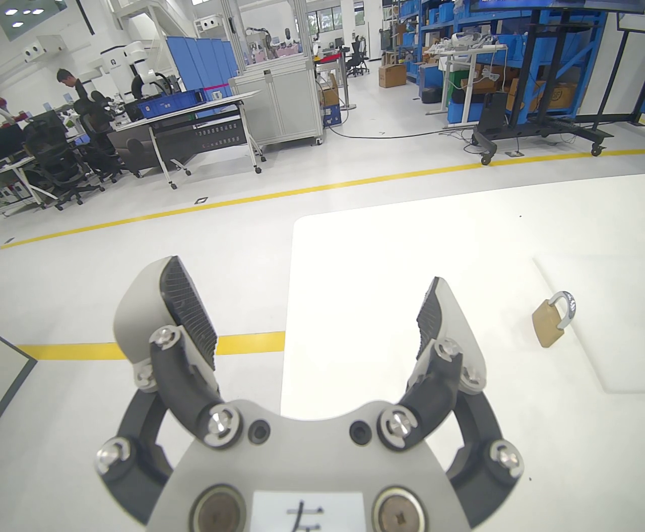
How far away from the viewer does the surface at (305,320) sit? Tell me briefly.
Maybe 0.34 m.
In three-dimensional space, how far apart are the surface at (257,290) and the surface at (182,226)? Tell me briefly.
Just about 1.15 m.
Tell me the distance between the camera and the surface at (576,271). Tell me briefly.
Looks like 0.31 m.
